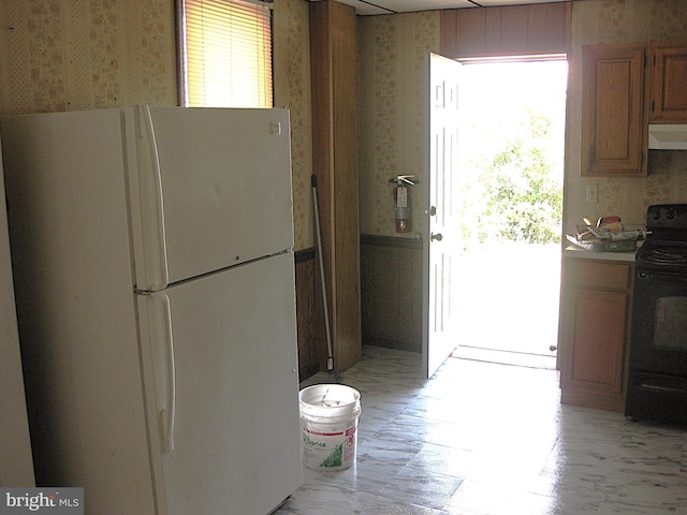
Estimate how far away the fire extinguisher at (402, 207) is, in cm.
480.9
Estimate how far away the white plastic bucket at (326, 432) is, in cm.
326.0
